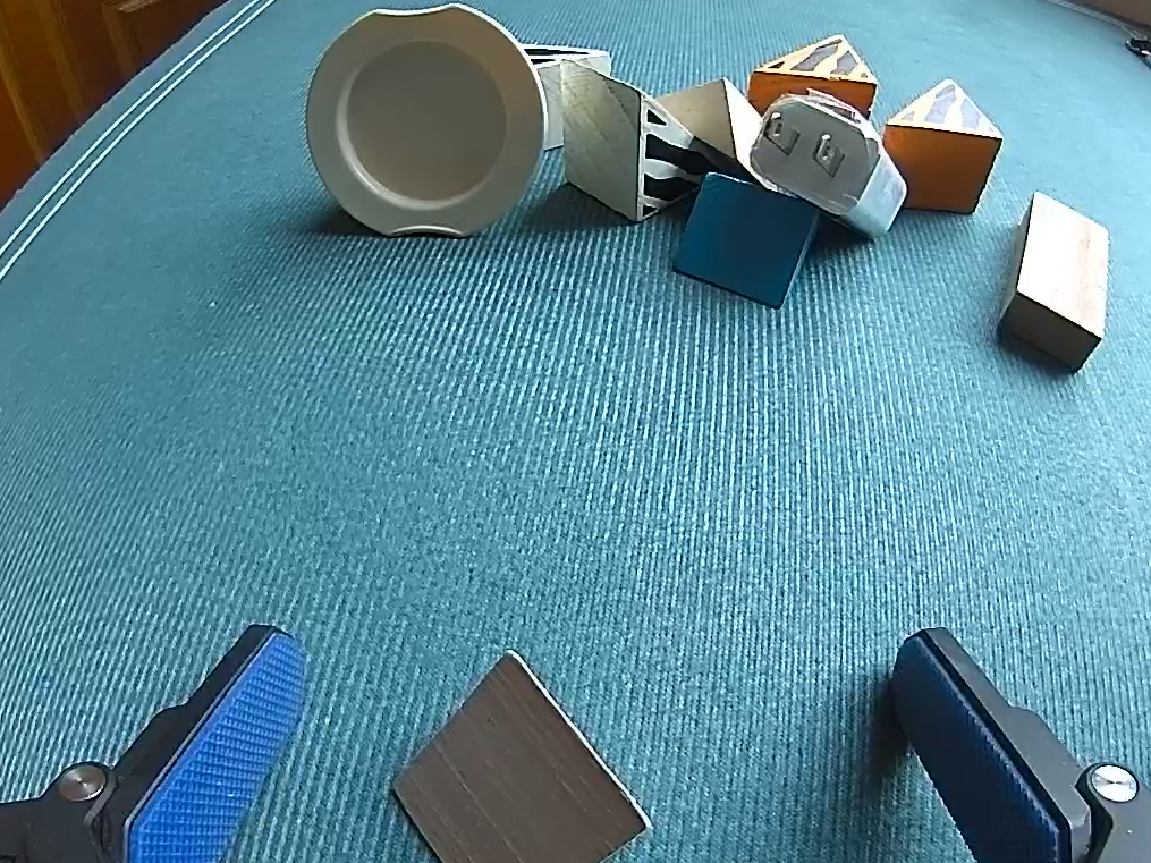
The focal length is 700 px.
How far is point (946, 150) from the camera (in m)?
0.172
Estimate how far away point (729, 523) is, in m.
0.127
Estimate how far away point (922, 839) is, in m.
0.090
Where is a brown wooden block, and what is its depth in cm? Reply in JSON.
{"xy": [515, 802], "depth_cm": 8.7}
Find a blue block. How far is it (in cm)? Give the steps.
Pixel: (749, 239)
Endpoints: (688, 216), (803, 259)
Size in pixels = sqrt((803 - 688)^2 + (259 - 216)^2) = 123 px
Physical size: about 3.0 cm
Depth = focal length * physical size / size in pixels = 700 * 3.0 / 123 = 17.1 cm
